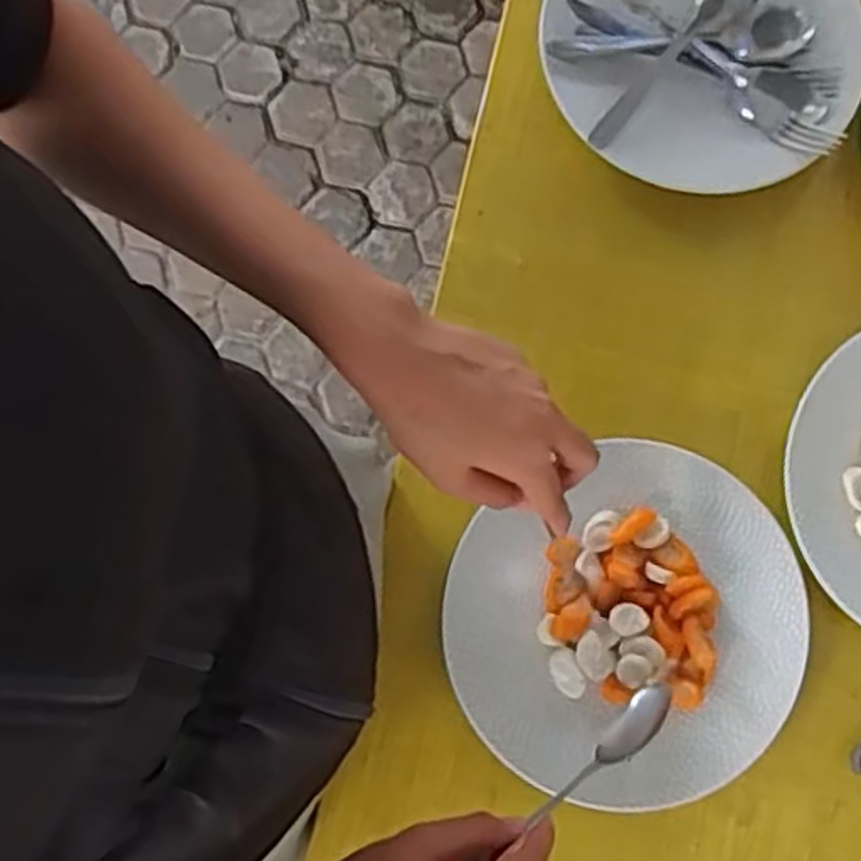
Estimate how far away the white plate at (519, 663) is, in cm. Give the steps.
Edge pixels: (624, 437), (624, 812)
Physical span: about 21.3 cm
Apparent span = 812 - 437 = 375 px
Focal length: about 960 px
Depth = focal length * physical span / apparent span = 960 * 21.3 / 375 = 54.5 cm
